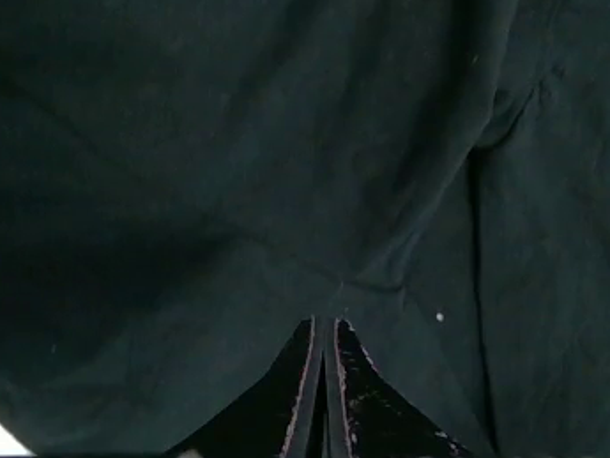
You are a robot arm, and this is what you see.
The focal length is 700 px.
The distance separating the spot at [211, 402] and the black fabric near [204, 85] is roughly 3.3 in.
The distance between the lens and the black fabric near [204, 85] is 6.7 in.
Of the two, the spot at [18, 183] and the spot at [361, 276], the one nearest the camera is the spot at [18, 183].
The actual distance between the spot at [126, 375] and the spot at [359, 112] is close to 3.8 in.
In this image, the depth of the spot at [48, 237] is roughly 6.5 in.
Seen from the camera, the spot at [126, 375] lies at a depth of 6.9 in.
